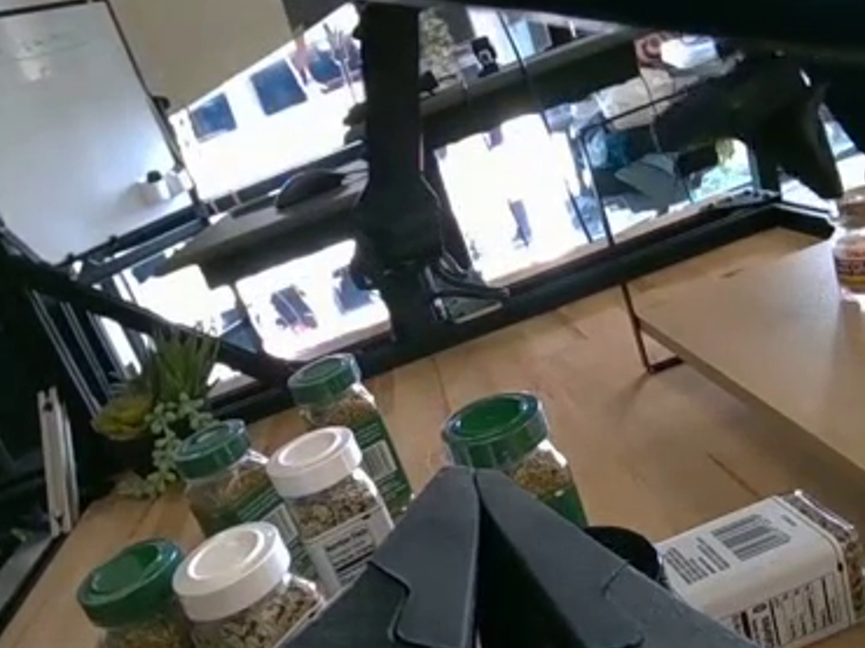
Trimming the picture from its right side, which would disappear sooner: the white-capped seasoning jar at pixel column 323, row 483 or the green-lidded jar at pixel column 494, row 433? the green-lidded jar
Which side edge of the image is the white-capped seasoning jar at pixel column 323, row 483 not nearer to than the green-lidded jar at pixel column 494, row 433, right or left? right
